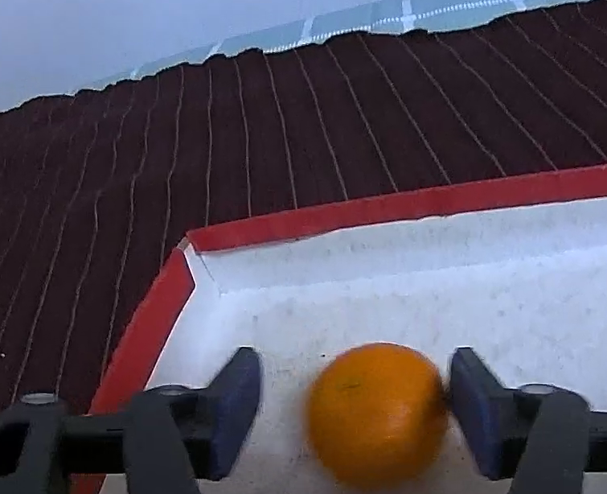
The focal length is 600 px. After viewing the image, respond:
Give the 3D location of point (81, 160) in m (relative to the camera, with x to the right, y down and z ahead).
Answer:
(-0.169, -0.063, 0.431)

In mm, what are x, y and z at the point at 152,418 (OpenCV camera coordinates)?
(-25, 28, 95)

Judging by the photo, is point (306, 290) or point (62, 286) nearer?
point (306, 290)

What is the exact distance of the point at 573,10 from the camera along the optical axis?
1.234ft

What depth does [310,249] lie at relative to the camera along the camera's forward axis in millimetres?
238

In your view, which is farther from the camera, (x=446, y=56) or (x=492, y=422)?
(x=446, y=56)

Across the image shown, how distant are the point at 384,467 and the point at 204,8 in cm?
78.2

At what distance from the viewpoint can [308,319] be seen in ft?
0.775

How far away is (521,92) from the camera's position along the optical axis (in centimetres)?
32.0

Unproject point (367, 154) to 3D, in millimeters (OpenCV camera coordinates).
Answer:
(34, -50, 318)

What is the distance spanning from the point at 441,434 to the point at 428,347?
0.051 m

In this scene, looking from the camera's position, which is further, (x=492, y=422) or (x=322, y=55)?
(x=322, y=55)

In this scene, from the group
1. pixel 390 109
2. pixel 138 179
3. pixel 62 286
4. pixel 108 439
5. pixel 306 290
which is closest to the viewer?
pixel 108 439

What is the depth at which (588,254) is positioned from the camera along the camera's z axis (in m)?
0.211

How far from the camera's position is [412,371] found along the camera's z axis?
16.2cm

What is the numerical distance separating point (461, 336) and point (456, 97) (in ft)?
0.585

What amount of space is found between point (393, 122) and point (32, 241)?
0.238 metres

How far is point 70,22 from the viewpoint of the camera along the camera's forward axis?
34.03 inches

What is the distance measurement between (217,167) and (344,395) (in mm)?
223

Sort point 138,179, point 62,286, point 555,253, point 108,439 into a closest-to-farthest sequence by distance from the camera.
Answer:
1. point 108,439
2. point 555,253
3. point 62,286
4. point 138,179

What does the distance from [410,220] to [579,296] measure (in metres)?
0.069

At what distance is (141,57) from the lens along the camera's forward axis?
882 mm

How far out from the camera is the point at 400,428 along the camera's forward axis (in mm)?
153
